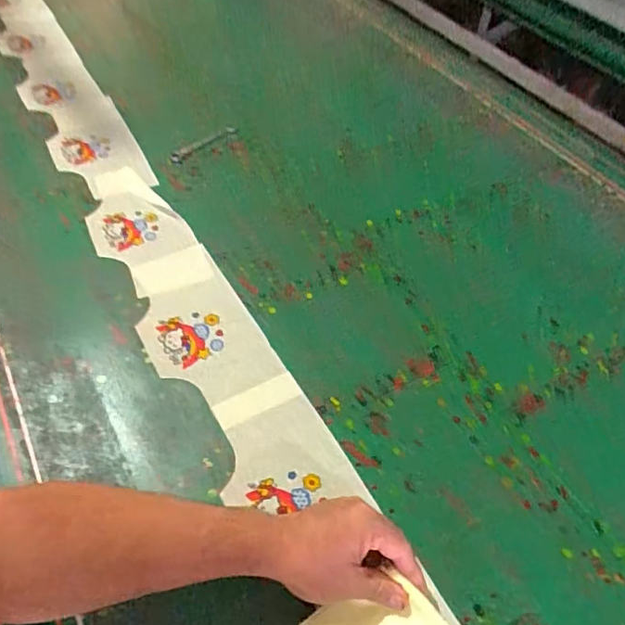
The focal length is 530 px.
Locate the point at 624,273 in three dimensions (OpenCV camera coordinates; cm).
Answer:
(46.0, -5.8, 78.7)

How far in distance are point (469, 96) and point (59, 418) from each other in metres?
0.92

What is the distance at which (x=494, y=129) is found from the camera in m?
1.01

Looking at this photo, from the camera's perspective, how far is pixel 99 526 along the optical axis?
406 millimetres

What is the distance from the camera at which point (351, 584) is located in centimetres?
45.5

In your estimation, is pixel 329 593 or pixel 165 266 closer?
pixel 329 593

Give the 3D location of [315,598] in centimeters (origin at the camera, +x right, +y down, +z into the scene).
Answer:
(0.3, 24.4, 45.1)

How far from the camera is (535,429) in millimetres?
633

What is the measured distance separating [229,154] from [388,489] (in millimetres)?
612

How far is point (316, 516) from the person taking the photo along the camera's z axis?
0.46 metres

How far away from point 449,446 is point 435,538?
108mm

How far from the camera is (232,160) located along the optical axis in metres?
0.90

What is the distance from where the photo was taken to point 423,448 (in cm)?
61.2

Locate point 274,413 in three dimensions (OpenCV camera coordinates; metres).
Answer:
(-0.043, 0.115, 0.607)

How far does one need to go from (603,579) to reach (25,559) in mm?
530

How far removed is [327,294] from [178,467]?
0.31m

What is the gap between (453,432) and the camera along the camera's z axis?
0.62 metres

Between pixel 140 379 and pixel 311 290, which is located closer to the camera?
pixel 140 379

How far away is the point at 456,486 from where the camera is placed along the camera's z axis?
0.59 metres

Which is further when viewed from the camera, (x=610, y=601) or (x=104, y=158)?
(x=104, y=158)

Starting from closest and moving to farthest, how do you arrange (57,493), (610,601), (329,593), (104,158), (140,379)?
1. (57,493)
2. (329,593)
3. (610,601)
4. (140,379)
5. (104,158)

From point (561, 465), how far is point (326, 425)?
27.3 centimetres

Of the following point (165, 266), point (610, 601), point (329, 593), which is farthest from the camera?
point (165, 266)
